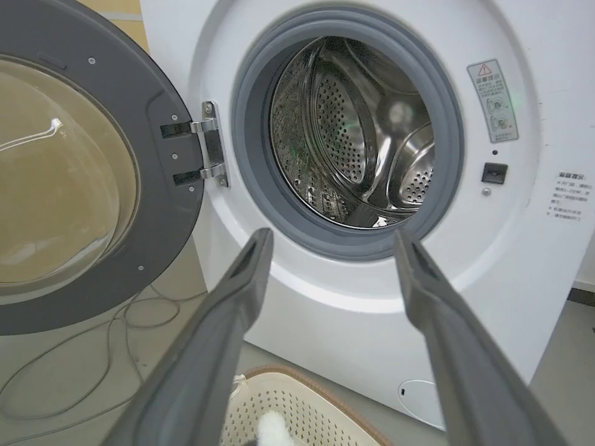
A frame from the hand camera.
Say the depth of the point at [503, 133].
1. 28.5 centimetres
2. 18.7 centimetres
1
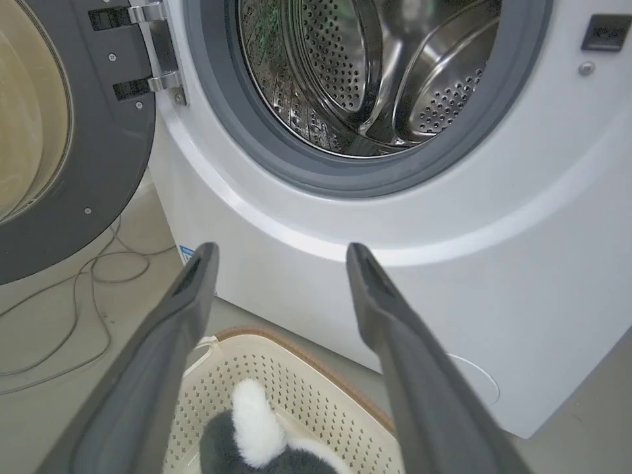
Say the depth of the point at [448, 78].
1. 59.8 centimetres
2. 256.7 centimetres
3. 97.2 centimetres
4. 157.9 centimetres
1
